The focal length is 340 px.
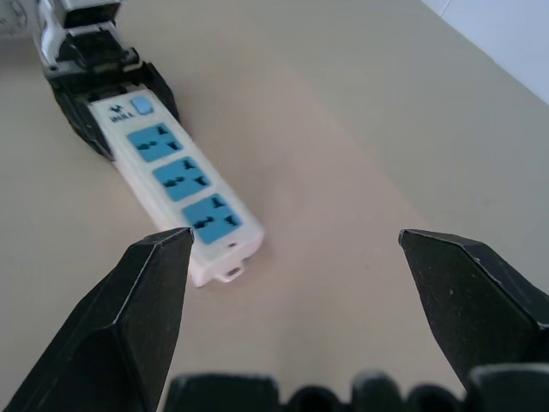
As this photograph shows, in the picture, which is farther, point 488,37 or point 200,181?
point 488,37

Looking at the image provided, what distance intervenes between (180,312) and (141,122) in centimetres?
21.4

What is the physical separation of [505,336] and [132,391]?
0.071m

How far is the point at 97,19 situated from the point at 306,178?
219 mm

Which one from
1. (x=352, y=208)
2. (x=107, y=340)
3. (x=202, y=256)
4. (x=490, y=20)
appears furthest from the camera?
(x=490, y=20)

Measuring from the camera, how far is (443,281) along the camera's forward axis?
81 mm

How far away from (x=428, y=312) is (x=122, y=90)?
0.938 ft

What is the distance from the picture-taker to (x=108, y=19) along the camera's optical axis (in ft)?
0.900

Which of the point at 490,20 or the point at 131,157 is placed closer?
the point at 131,157

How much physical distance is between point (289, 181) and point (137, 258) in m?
0.252

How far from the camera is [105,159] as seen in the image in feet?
0.924

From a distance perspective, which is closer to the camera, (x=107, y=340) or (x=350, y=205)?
(x=107, y=340)

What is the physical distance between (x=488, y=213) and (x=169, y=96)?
348 mm

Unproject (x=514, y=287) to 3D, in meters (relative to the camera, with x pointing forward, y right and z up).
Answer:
(0.064, 0.046, -0.015)

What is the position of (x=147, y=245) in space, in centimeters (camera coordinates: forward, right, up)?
(7.6, -2.7, -0.9)

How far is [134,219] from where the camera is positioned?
0.258 m

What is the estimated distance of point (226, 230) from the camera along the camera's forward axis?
23.3cm

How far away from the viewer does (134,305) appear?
6.3 cm

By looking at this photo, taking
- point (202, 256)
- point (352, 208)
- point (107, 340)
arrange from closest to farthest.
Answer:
point (107, 340) < point (202, 256) < point (352, 208)

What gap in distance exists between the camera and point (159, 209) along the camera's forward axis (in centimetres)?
23.5

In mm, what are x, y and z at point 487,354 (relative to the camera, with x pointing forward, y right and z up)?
(67, 43, -29)

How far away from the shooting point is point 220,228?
9.15 inches

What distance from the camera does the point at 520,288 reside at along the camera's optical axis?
63 mm
